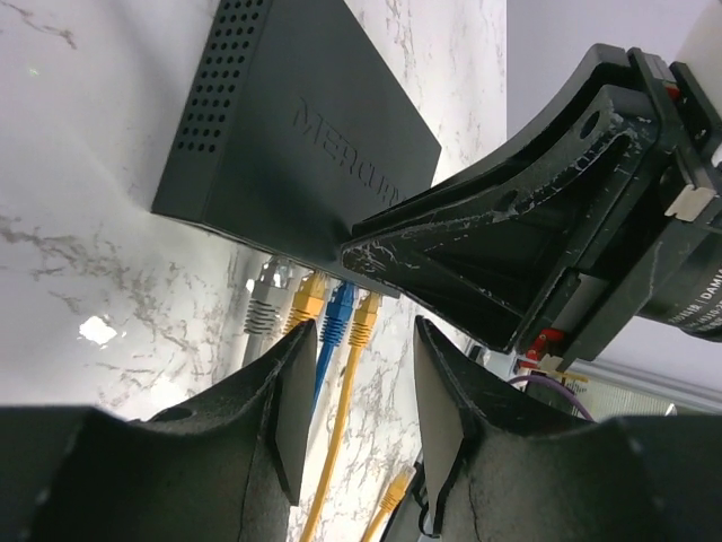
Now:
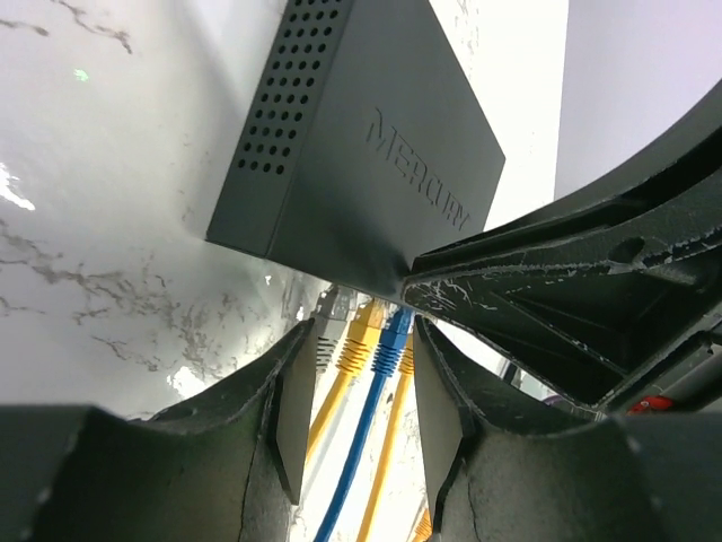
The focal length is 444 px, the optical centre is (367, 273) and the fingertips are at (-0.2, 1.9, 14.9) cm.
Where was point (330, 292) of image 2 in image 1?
[271, 263]
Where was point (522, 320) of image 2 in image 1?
[441, 276]
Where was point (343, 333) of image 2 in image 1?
[286, 302]
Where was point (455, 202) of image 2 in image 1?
[389, 185]
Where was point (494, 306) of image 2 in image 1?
[417, 265]
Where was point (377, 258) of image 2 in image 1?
[311, 230]
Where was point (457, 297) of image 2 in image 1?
[385, 258]
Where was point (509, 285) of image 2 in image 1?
[425, 243]
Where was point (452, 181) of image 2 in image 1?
[384, 165]
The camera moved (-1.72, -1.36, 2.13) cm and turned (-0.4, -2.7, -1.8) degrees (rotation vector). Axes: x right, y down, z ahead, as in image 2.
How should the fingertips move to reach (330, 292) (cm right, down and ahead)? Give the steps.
In image 1: (271, 263)
Lens distortion: small
With the camera's turn undone = (271, 263) rotated by (0.4, 2.7, 1.8) degrees = (293, 257)
Disparity in x = 293 - 330 = -37 px
Pixels from centre = 293 - 367 = -74 px
Depth = (focal length × move right - pixels from centre × move ahead) / disparity = (444 × (-1.72) - (-74) × 2.13) / (-37) = (-763.68 - (-157.62)) / (-37) = -606.06 / (-37) = 16.4 cm
Right of the camera = (x - centre x) × depth / focal length = (330 - 367) × 16.4 / 444 = -1.4 cm
Down from the camera = (y - centre y) × depth / focal length = (292 - 273) × 16.4 / 444 = 0.7 cm
From the fingertips = (right, down, depth) - fingertips = (-1.4, 0.7, 16.4) - (-0.2, 1.9, 14.9) = (-1.2, -1.2, 1.5) cm
Is that point where the fingertips would close? no
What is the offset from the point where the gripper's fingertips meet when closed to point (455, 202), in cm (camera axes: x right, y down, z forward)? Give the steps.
In image 1: (389, 185)
Lens distortion: small
With the camera's turn undone = (389, 185) rotated by (0.4, 2.7, 1.8) degrees = (413, 183)
Disparity in x = 413 - 455 = -42 px
Pixels from centre = 413 - 367 = 46 px
Depth = (focal length × move right - pixels from centre × move ahead) / disparity = (444 × (-1.72) - 46 × 2.13) / (-42) = (-763.68 - 97.98) / (-42) = -861.66 / (-42) = 20.5 cm
Right of the camera = (x - centre x) × depth / focal length = (455 - 367) × 20.5 / 444 = 4.1 cm
Down from the camera = (y - centre y) × depth / focal length = (202 - 273) × 20.5 / 444 = -3.3 cm
From the fingertips = (right, down, depth) - fingertips = (4.1, -3.3, 20.5) - (-0.2, 1.9, 14.9) = (4.3, -5.2, 5.6) cm
Is that point where the fingertips would close? no
